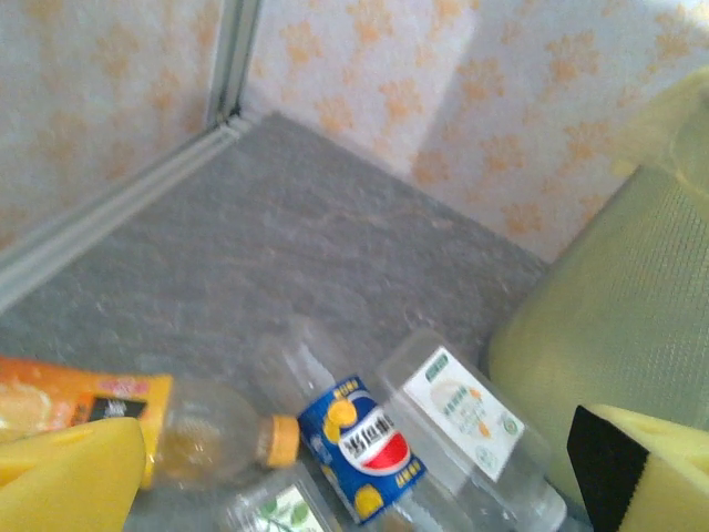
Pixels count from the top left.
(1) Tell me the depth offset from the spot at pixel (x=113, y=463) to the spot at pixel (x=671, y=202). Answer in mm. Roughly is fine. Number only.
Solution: 170
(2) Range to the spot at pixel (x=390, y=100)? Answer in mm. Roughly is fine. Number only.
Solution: 543
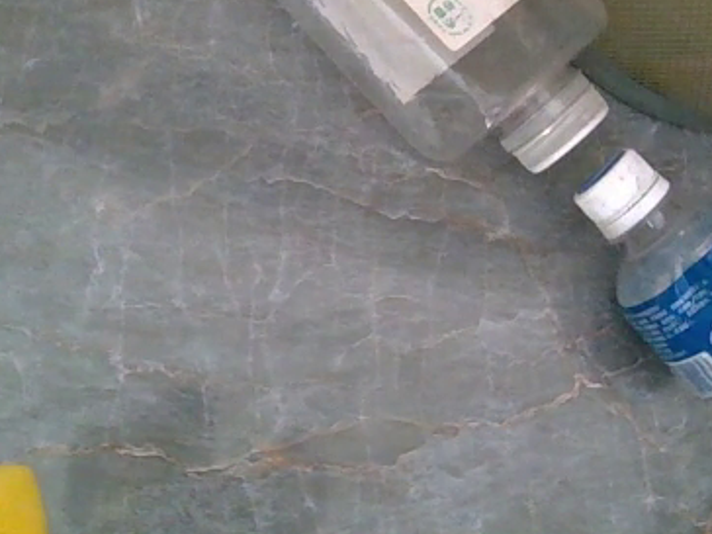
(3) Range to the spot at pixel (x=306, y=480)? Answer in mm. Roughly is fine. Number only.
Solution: 276
